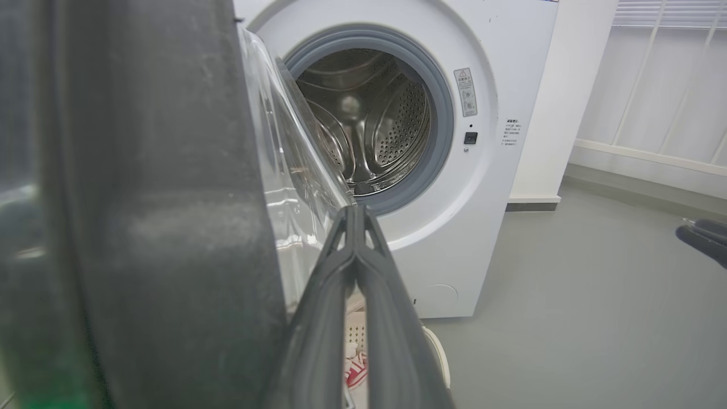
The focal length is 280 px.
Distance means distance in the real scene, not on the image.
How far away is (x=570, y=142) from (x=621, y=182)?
2.289ft

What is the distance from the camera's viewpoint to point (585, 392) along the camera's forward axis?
0.560 metres

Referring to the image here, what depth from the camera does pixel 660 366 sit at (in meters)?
0.600

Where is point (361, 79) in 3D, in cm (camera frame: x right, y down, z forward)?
(0.1, -34.3, 81.6)

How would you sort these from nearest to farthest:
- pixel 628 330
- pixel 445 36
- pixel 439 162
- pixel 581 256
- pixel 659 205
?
pixel 445 36 → pixel 439 162 → pixel 628 330 → pixel 581 256 → pixel 659 205

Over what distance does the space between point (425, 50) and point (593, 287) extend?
895mm

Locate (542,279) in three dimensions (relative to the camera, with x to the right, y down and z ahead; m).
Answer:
(0.572, 0.264, 0.870)

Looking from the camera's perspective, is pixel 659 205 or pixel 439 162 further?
pixel 659 205

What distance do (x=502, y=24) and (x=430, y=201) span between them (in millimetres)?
322

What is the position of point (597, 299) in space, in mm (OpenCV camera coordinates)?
(695, 302, 795)

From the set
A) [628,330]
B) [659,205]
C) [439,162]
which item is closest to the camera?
[439,162]

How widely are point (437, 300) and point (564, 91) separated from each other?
38.24 inches

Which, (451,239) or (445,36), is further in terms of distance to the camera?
(451,239)

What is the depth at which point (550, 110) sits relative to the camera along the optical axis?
3.559ft

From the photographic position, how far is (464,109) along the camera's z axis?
1.611 feet

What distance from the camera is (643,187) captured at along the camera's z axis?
1469mm

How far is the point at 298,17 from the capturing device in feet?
1.373

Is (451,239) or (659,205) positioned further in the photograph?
(659,205)

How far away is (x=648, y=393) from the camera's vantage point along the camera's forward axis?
0.548 m

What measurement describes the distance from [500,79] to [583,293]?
29.38 inches

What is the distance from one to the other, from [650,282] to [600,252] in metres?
0.170

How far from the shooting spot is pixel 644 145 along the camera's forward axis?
1.457m

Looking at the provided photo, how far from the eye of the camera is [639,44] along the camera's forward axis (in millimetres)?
1357
